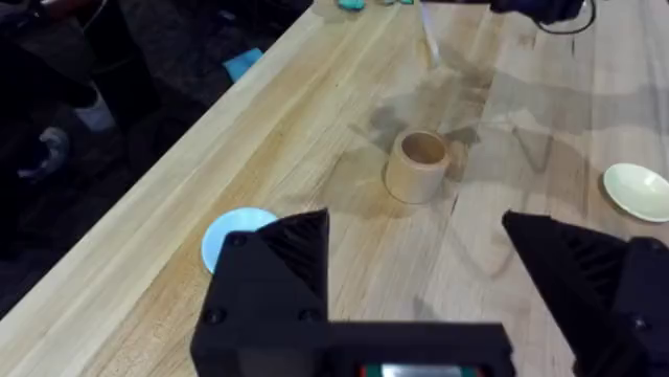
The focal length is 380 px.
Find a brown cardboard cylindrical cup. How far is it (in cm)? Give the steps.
Location: (419, 178)
Opposite edges: (406, 202), (427, 131)
Size in the image = sqrt((427 - 406)^2 + (202 - 131)^2) = 74 px
Actual size: about 7.7 cm
Distance = focal length * actual size / size in the image = 380 * 7.7 / 74 = 39.5 cm
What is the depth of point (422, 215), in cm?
40.3
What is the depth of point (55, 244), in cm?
122.9
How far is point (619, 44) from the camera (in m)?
0.62
